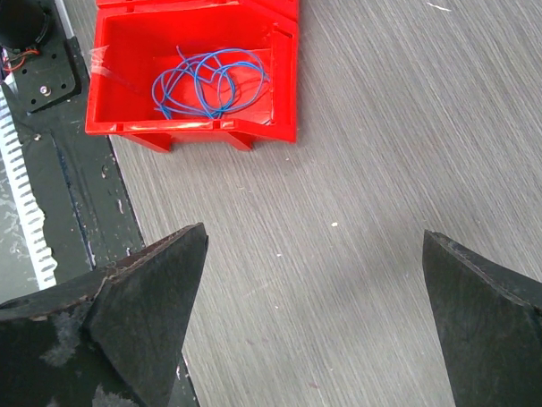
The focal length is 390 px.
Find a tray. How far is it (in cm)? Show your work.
Pixel: (192, 130)
Edges: (92, 72), (296, 72)
Apparent size = 296 - 92 = 204 px
True size ≈ 18.4 cm
Depth = focal length × true size / apparent size = 390 × 18.4 / 204 = 35.2 cm
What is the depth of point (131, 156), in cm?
41.7
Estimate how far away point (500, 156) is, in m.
0.359
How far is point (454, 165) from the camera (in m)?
0.365
